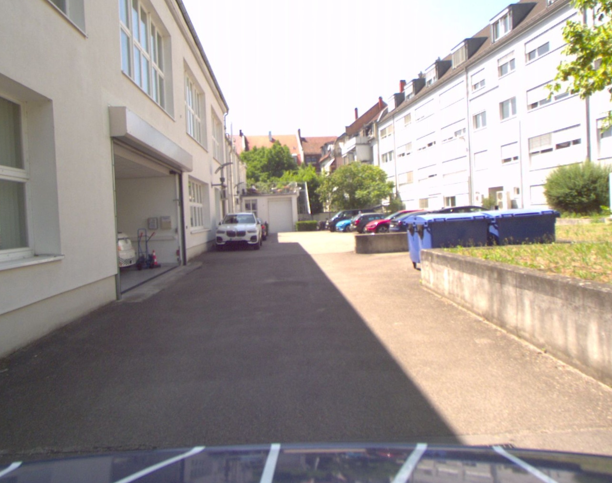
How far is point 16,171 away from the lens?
5.79 metres

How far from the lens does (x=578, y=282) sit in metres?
5.00

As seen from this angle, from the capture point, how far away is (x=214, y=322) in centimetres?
688

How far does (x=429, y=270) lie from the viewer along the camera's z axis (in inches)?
307

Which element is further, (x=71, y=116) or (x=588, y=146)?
(x=588, y=146)

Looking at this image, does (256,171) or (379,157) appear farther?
(256,171)

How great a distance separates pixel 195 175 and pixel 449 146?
2843 centimetres

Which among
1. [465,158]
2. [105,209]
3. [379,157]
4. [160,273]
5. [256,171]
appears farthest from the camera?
[256,171]

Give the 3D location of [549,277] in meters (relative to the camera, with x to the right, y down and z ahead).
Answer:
(2.88, 0.42, 5.45)

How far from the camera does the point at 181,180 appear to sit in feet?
47.2

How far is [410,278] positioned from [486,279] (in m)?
4.62

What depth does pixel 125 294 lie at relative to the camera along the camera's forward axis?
31.6 feet

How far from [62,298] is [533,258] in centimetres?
734

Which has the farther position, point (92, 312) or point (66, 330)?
point (92, 312)

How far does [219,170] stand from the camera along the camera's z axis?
23789mm

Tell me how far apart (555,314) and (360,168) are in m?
47.2

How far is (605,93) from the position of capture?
242 inches

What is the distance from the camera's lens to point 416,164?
45688 millimetres

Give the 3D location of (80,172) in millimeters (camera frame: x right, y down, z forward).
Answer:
(-3740, -1125, 6770)

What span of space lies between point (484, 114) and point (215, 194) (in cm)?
2472

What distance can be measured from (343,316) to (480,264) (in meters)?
2.31

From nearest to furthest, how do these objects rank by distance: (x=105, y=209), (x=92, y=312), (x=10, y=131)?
(x=10, y=131)
(x=92, y=312)
(x=105, y=209)

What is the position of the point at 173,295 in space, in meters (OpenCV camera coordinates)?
(-3.03, 1.20, 9.45)
